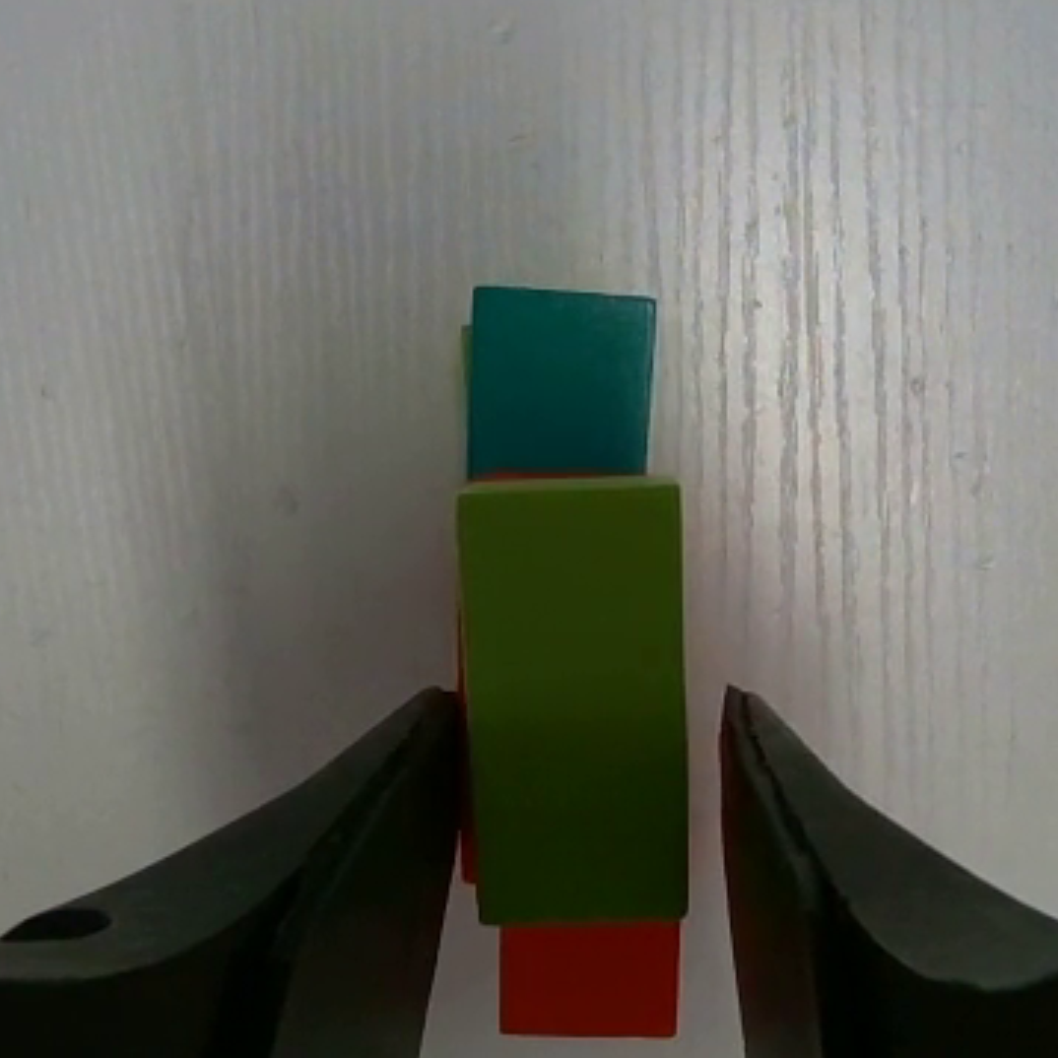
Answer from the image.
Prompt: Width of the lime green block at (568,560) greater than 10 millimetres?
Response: Yes.

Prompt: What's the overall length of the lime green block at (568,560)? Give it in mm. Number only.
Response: 50

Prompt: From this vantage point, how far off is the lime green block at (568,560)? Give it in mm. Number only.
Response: 123

